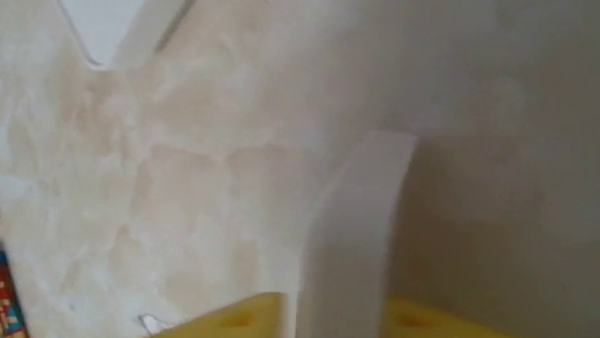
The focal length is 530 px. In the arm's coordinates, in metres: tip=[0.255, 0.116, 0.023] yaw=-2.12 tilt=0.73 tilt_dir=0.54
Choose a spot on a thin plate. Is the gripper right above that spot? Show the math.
Thin plate: at (347, 275)
Spot straight below the gripper: (374, 287)
Error right in the image ≈ 0.017 m, ignoring height (the point only appears left of the landing spot because of the viewpoint)
Error up in the image ≈ 0.018 m
Image right, in the arm's axes = (cos(yaw), sin(yaw)) = (cos(-2.12), sin(-2.12)) = (-0.522, -0.853)
Image up, in the arm's axes = (-sin(yaw), cos(yaw)) = (0.853, -0.522)
Move = error right × image right + error up × image up = 0.017 × (-0.522, -0.853) + 0.018 × (0.853, -0.522) = (0.006, -0.024) m
New position = tip + move = (0.255, 0.116) + (0.006, -0.024) = (0.261, 0.092) m
Distance to move = √(0.006² + (-0.024)²) = 0.025 m
Lined up (within 0.02 m)? 0.025 ≥ 0.02, so no
